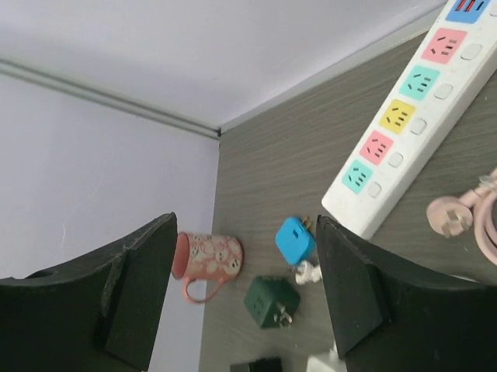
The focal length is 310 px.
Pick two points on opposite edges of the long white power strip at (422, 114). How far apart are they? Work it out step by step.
Physical size ≈ 7.8 cm
Endpoints: (390, 93), (448, 131)
Apparent size = √((448 − 390)² + (131 − 93)²) = 69 px
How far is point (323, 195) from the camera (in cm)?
45.8
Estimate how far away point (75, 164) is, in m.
0.628
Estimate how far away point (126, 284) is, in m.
0.091
